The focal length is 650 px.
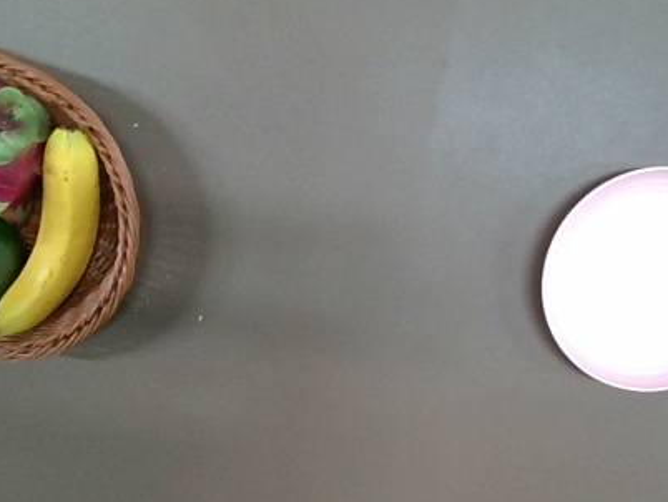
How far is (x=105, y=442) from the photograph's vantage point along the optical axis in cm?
64.2

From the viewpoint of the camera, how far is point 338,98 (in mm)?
569

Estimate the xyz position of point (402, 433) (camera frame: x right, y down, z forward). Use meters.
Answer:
(0.066, 0.174, 0.601)

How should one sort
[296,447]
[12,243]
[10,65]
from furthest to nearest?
[296,447]
[12,243]
[10,65]

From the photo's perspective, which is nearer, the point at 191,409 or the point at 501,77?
the point at 501,77

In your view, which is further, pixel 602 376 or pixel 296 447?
pixel 296 447

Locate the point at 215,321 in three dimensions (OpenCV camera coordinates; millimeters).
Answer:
(-110, 67, 610)

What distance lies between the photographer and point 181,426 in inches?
24.78

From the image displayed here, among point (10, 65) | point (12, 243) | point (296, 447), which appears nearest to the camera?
point (10, 65)

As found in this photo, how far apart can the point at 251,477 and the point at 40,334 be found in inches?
9.21

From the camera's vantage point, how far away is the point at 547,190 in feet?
1.816

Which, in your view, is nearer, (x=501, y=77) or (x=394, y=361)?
(x=501, y=77)

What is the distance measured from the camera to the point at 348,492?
24.26 inches

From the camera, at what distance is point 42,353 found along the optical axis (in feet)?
1.844

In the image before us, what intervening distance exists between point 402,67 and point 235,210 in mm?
193

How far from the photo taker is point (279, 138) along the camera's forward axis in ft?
1.903

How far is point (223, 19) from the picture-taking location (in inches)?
22.55

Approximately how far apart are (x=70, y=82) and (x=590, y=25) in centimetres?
44.8

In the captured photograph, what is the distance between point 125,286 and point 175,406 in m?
0.149

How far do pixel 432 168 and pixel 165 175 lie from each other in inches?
9.37

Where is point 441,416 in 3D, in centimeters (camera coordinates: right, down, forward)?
(10.2, 15.7, 59.4)

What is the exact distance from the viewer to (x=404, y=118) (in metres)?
0.563

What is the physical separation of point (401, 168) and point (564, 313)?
0.192 meters
